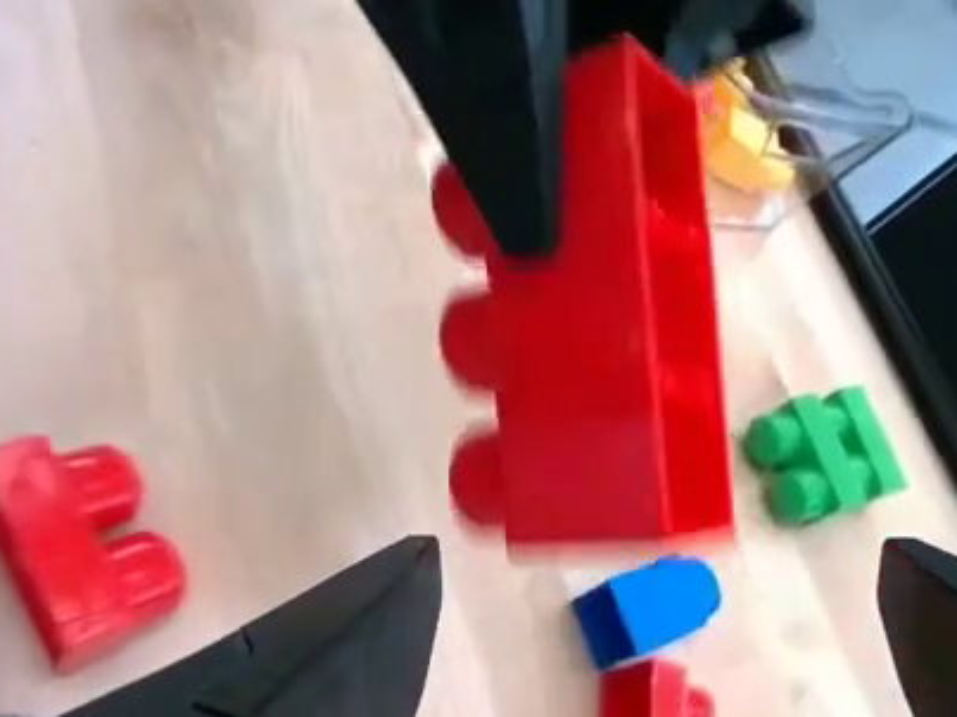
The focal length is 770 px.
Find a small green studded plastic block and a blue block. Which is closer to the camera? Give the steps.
Small green studded plastic block: pixel (815, 447), depth: about 39.9 cm
Blue block: pixel (654, 604), depth: about 30.4 cm
Comparison: 30.4 < 39.9
Answer: blue block
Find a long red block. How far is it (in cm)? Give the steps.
Location: (98, 585)
Opposite edges: (31, 438), (127, 634)
Apparent span = sqrt((127 - 31)^2 + (634 - 438)^2) = 218 px
Real span: about 6.4 cm
Depth = focal length * real span / apparent span = 770 * 6.4 / 218 = 22.6 cm
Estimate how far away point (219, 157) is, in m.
0.332
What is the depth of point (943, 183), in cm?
159.1
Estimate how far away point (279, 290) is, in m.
0.318
